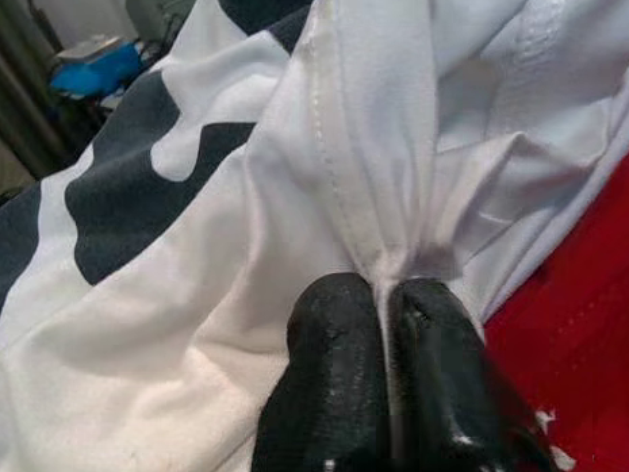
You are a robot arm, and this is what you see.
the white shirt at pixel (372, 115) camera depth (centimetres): 9.3
